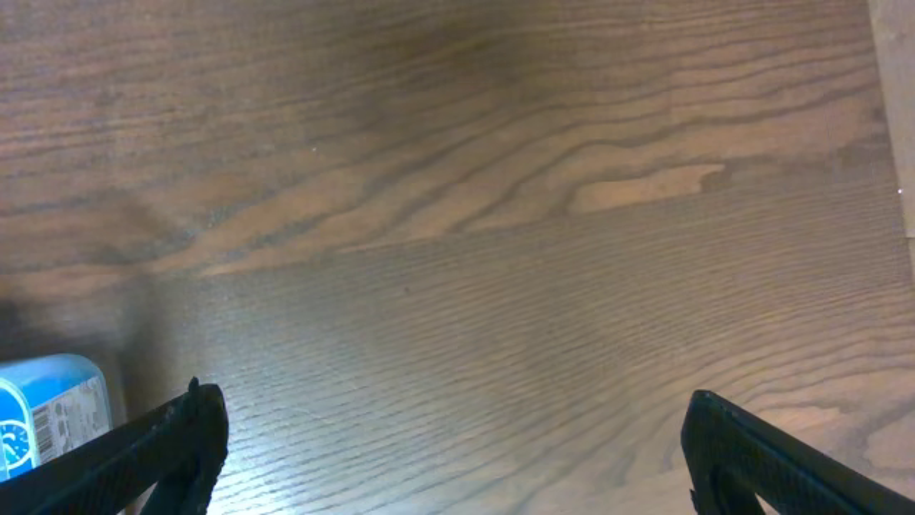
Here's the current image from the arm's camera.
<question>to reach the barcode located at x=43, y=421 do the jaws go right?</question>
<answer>No</answer>
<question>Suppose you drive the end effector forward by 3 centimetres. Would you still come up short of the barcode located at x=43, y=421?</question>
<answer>Yes</answer>
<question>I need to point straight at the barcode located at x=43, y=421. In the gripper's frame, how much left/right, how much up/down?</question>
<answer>Left 17.4 centimetres; down 7.4 centimetres</answer>
